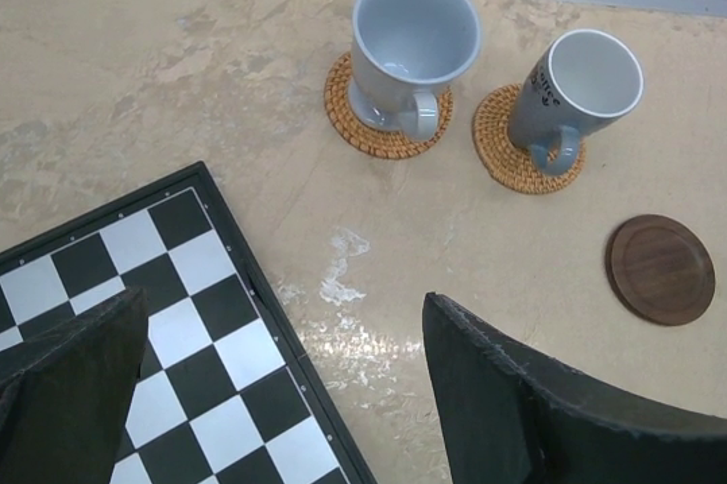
A gripper closing on the dark brown round wooden coaster at 657,260 needs an opening of about 9.0cm.
Seen from the camera, the woven coaster at 381,144 lies at a depth of 42.3cm.
The camera sees the dark brown round wooden coaster at 657,260 at a depth of 41.6cm.
